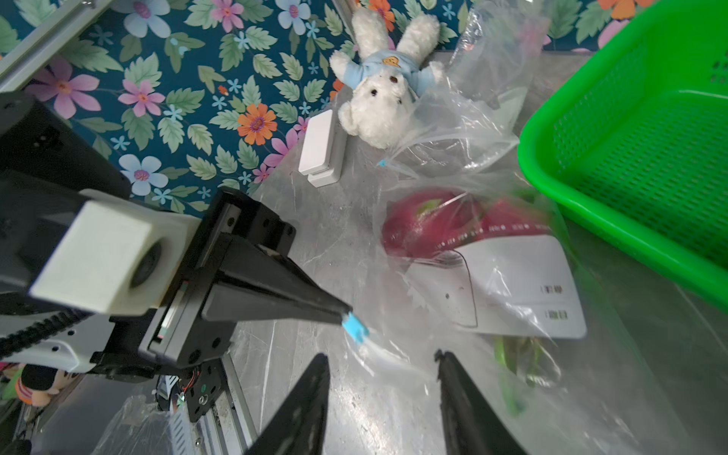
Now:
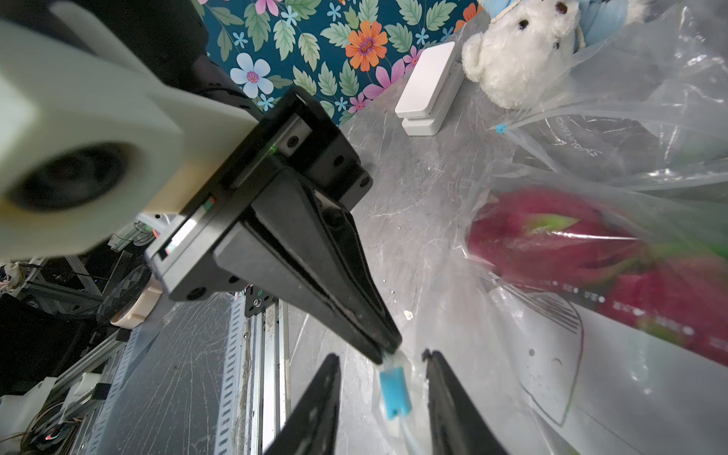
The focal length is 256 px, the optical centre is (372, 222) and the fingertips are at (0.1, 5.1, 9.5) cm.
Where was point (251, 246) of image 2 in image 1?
[229, 295]
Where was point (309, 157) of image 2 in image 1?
[244, 228]
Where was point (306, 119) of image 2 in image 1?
[235, 203]
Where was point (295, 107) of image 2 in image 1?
[225, 199]
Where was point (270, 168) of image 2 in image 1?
[223, 242]
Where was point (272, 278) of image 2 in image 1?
[252, 308]
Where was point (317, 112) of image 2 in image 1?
[241, 196]
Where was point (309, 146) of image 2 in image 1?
[242, 221]
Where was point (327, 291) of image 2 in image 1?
[292, 296]
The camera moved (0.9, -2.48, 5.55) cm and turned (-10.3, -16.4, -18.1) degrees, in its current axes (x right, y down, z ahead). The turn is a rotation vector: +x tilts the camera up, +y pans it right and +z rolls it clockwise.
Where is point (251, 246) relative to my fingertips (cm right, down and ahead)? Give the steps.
Match in image 1: (229, 295)
Lens distortion: small
Corrected for the turn = (229, 295) rotated by (10.3, 16.4, 18.1) degrees = (308, 212)
Parallax in x = 308 - 251 = 57 px
Pixels from centre = 308 - 372 = -64 px
Depth = (focal length · move right - pixels from centre · move ahead) / parallax = (256 · 0.9 - (-64) · 5.55) / 57 = (230.4 - (-355.2)) / 57 = 585.6 / 57 = 10.3 cm
Right of the camera = (x - centre x) · depth / focal length = (251 - 372) · 10.3 / 256 = -4.9 cm
Down from the camera = (y - centre y) · depth / focal length = (246 - 222) · 10.3 / 256 = 1.0 cm
From the fingertips = (right, down, depth) - fingertips = (-4.9, 1.0, 10.3) - (0.1, 5.1, 9.5) = (-5.0, -4.1, 0.8) cm
Between the fingers? no
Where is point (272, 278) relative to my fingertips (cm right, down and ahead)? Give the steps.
Match in image 1: (252, 308)
Lens distortion: small
Corrected for the turn = (252, 308) rotated by (10.3, 16.4, 18.1) degrees = (323, 229)
Parallax in x = 323 - 272 = 51 px
Pixels from centre = 323 - 372 = -49 px
Depth = (focal length · move right - pixels from centre · move ahead) / parallax = (256 · 0.9 - (-49) · 5.55) / 51 = (230.4 - (-271.95)) / 51 = 502.35 / 51 = 9.8 cm
Right of the camera ≈ -3.9 cm
Down from the camera ≈ 2.0 cm
From the fingertips = (right, down, depth) - fingertips = (-3.9, 2.0, 9.8) - (0.1, 5.1, 9.5) = (-4.0, -3.1, 0.3) cm
Between the fingers? no
